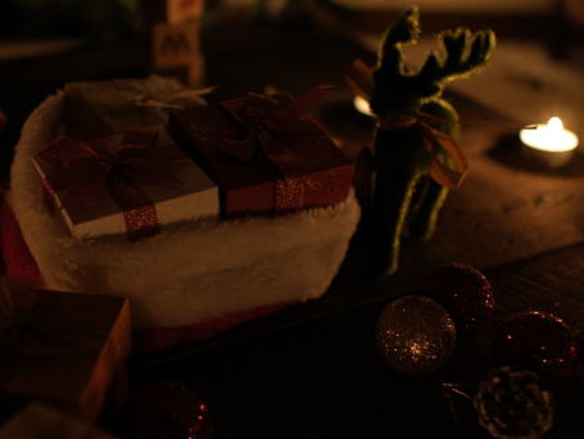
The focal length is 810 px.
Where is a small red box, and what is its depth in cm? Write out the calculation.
Pixel: (255, 172)
Edge pixels: (167, 130), (350, 184)
Size in pixels = sqrt((350 - 167)^2 + (184 - 130)^2) = 191 px
True size ≈ 11.0 cm
Distance from the camera = focal length * true size / size in pixels = 810 * 11.0 / 191 = 46.6 cm
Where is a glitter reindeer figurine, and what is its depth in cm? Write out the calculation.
Pixel: (415, 131)
Edge pixels: (389, 274), (415, 7)
Size in pixels = sqrt((415 - 389)^2 + (274 - 7)^2) = 268 px
True size ≈ 16.5 cm
Distance from the camera = focal length * true size / size in pixels = 810 * 16.5 / 268 = 49.9 cm
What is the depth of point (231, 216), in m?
0.456
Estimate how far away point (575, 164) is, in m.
0.672
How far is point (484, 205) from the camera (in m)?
0.620
